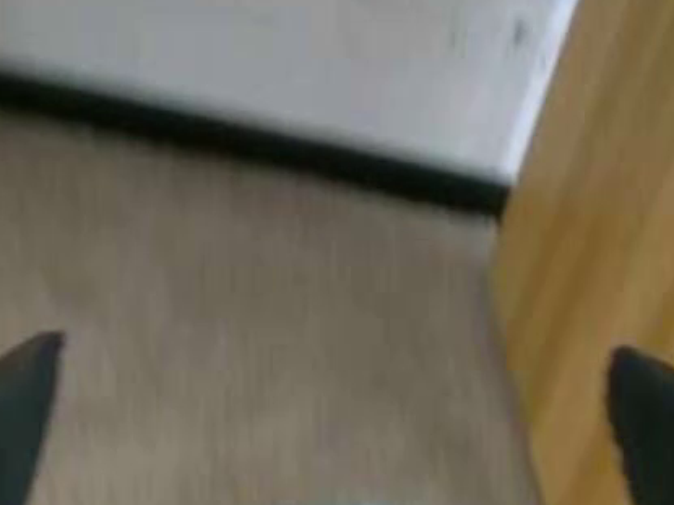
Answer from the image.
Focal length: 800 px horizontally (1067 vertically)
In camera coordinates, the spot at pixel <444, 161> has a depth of 40.0in.
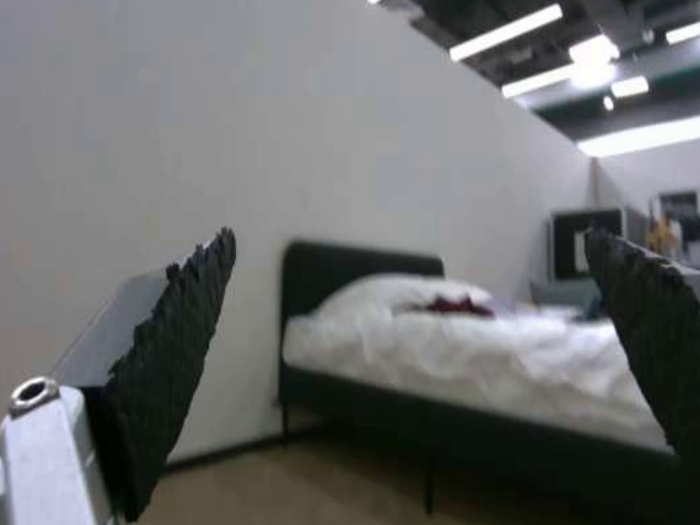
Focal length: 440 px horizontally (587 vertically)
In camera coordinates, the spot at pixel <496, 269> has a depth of 153.0in.
